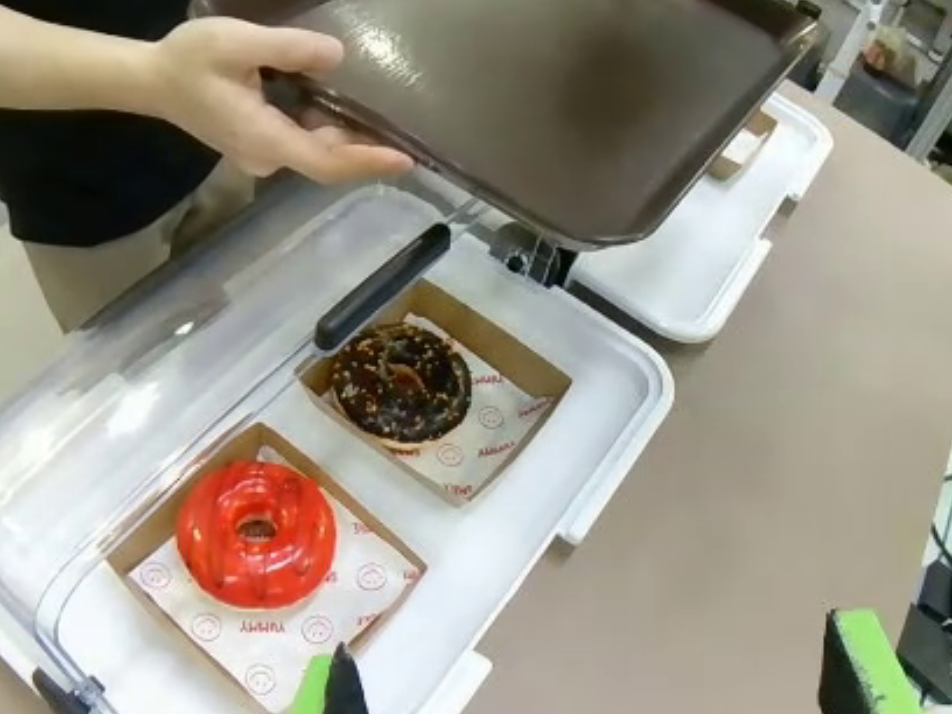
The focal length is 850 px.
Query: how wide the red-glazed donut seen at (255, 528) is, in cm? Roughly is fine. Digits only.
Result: 9
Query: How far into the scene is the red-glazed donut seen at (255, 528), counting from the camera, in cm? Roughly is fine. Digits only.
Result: 50
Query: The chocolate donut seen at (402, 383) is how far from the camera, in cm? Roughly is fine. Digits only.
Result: 59
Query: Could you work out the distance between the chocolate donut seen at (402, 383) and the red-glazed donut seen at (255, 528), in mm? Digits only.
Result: 155
